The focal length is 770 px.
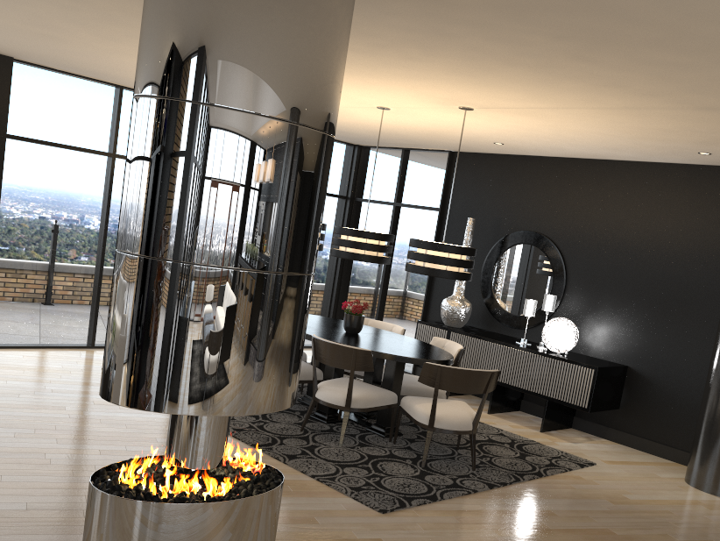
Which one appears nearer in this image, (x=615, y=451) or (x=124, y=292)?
(x=124, y=292)

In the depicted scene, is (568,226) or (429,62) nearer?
(429,62)

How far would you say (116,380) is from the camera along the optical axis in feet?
9.77

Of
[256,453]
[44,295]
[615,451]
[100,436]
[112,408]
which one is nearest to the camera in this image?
[256,453]

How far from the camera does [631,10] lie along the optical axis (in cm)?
321

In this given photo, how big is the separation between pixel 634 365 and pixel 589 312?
700 millimetres

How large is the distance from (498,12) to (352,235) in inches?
128

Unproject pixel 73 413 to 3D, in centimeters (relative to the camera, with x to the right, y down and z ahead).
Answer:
(-217, 108, 574)

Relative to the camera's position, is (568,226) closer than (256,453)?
No

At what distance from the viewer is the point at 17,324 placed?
760 centimetres

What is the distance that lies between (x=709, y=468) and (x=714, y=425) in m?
0.36

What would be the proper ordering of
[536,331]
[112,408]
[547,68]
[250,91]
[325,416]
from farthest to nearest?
[536,331] → [325,416] → [112,408] → [547,68] → [250,91]

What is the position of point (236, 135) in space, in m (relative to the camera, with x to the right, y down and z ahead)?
(-0.47, -0.50, 2.94)

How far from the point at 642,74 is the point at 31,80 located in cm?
564

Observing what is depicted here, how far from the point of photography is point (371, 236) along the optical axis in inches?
259

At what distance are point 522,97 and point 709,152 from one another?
2.07 m

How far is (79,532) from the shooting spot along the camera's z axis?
3.77 m

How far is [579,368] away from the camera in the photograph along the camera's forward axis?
7251mm

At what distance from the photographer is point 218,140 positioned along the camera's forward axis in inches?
115

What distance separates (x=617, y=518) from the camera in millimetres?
5284

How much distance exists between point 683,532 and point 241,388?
12.0ft

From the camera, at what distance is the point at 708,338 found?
23.1 ft

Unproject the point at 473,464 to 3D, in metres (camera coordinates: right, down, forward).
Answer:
(0.86, 1.47, 5.82)
